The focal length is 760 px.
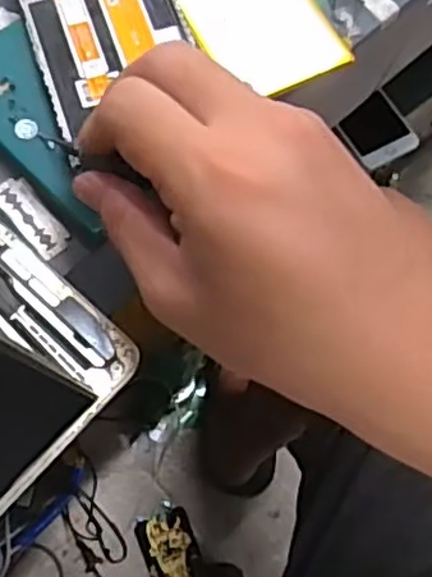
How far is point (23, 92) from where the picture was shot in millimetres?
337

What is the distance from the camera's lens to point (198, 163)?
0.740 feet

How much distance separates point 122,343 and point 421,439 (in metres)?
0.116

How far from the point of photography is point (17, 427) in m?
0.285

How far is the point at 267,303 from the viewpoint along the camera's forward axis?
0.232 metres

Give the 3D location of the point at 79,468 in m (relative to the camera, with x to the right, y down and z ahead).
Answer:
(-0.140, 0.185, 0.773)

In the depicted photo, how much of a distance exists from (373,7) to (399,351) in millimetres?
237

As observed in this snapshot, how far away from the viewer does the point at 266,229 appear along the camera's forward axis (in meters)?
0.225

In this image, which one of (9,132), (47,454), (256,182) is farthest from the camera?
(9,132)

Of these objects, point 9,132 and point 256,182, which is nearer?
point 256,182

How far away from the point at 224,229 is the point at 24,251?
114 mm

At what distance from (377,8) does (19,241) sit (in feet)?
0.767

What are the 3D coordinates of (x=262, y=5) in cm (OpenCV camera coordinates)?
(2.2, -13.7, 36.8)

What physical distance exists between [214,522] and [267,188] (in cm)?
84.9

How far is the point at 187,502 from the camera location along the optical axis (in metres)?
1.014

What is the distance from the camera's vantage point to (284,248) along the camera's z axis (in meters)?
0.227

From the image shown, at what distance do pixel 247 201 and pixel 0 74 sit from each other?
0.172 meters

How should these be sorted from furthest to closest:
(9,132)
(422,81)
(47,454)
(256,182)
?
(422,81)
(9,132)
(47,454)
(256,182)

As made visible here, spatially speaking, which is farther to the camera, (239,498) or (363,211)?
(239,498)

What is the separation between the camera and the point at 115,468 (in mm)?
1000

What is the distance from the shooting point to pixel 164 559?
0.966 meters

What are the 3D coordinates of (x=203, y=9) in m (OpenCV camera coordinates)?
(-0.006, -0.135, 0.364)

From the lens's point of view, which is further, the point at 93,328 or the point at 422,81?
the point at 422,81
